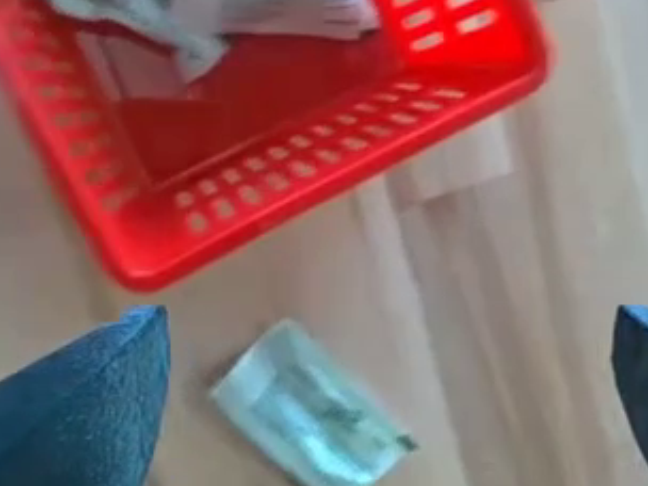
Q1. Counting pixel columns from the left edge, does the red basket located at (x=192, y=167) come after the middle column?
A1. No.

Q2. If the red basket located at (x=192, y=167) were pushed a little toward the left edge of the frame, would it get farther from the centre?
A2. Yes.

